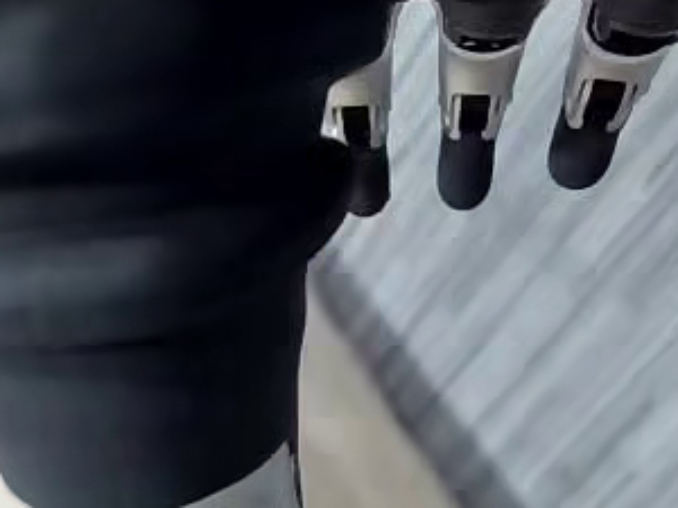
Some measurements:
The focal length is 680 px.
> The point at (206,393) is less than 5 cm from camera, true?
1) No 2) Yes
1) No
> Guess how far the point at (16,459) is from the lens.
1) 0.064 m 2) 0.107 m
1) 0.064 m
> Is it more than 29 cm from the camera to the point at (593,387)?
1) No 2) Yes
2) Yes
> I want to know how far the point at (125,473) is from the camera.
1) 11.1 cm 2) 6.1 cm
2) 6.1 cm
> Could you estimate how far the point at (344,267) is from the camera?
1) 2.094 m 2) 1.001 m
2) 1.001 m
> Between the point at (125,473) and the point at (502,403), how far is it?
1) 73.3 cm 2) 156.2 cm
1) 73.3 cm
